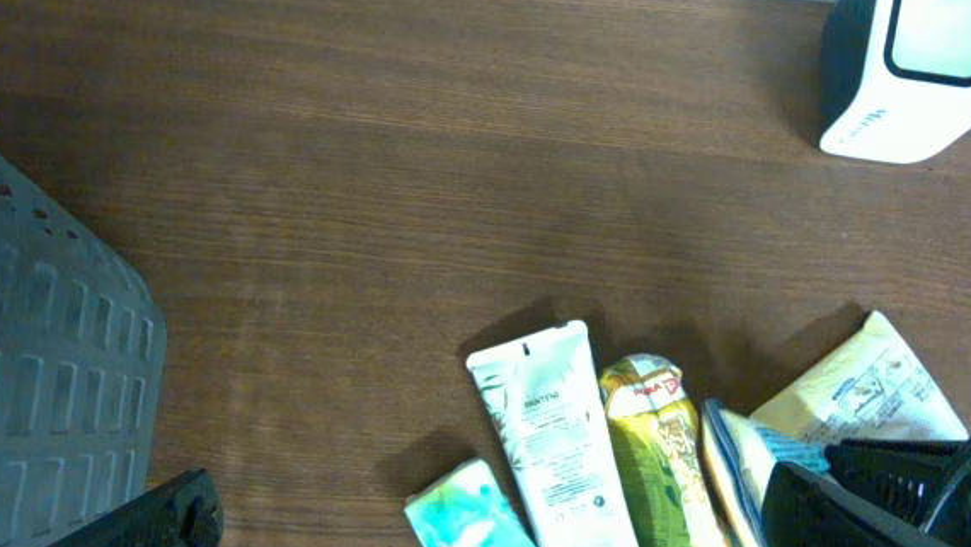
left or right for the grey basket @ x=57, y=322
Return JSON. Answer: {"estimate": "left"}
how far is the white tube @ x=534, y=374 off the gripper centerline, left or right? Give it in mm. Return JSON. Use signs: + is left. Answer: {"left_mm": -23}
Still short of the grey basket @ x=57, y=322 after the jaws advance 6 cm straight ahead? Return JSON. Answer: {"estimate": true}
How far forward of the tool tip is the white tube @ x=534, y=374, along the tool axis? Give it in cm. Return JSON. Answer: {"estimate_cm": 21.3}
